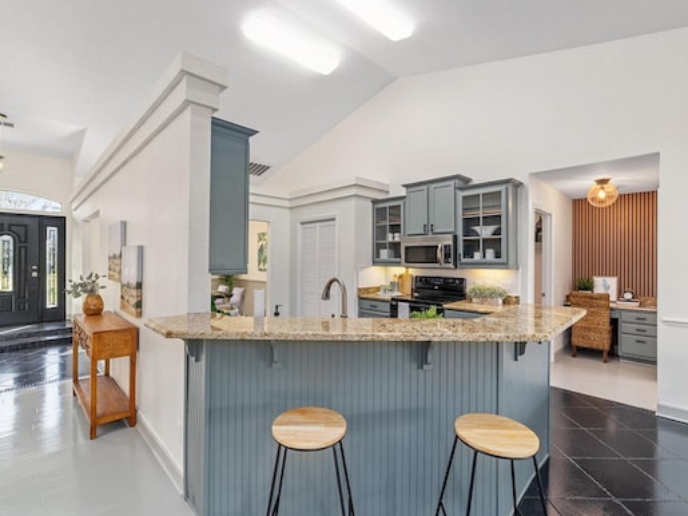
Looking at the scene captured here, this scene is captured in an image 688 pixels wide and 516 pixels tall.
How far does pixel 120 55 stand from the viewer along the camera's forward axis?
12.6ft

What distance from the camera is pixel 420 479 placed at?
6.03 feet

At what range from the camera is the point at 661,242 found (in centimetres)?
329

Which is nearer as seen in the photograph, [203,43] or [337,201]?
[203,43]

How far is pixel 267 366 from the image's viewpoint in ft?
6.09

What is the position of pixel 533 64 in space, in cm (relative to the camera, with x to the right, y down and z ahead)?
(217, -222, 410)

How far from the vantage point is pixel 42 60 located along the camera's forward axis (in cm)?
377

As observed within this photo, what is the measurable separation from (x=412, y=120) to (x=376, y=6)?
2072 mm

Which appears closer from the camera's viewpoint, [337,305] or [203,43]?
[203,43]

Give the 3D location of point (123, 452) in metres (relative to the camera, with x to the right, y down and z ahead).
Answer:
(-1.62, 1.42, 2.63)

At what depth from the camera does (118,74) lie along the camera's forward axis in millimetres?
4096

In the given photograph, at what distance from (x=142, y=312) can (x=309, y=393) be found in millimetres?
1849

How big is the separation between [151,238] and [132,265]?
0.44m

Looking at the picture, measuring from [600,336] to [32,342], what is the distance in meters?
8.25

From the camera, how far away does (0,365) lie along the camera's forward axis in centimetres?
463

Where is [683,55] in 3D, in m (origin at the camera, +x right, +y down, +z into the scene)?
(3.00, -1.79, 3.17)

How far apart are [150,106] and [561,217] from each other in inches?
210

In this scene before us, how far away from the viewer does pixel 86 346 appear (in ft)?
10.0

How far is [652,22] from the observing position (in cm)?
313

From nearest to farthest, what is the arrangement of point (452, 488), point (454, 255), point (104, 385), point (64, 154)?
point (452, 488), point (104, 385), point (454, 255), point (64, 154)

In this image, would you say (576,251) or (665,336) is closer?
(665,336)

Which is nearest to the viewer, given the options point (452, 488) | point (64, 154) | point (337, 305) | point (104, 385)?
point (452, 488)

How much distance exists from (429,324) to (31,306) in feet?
25.1
